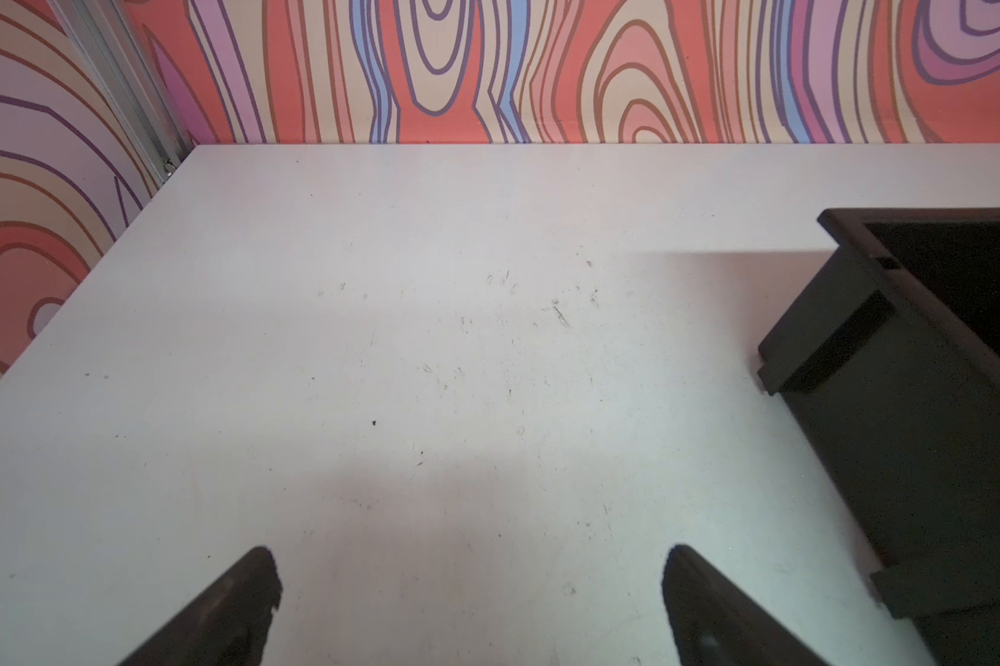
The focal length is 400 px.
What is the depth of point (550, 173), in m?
0.34
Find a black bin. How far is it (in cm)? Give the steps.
Position in the image: (900, 352)
Opposite edges: (898, 210), (898, 616)
Size in pixels = 616 - 210 = 406 px
Physical size ≈ 14.9 cm
Distance from the camera = focal length * physical size / size in pixels = 400 * 14.9 / 406 = 14.7 cm
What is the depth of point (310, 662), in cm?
14.1
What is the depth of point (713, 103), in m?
0.39
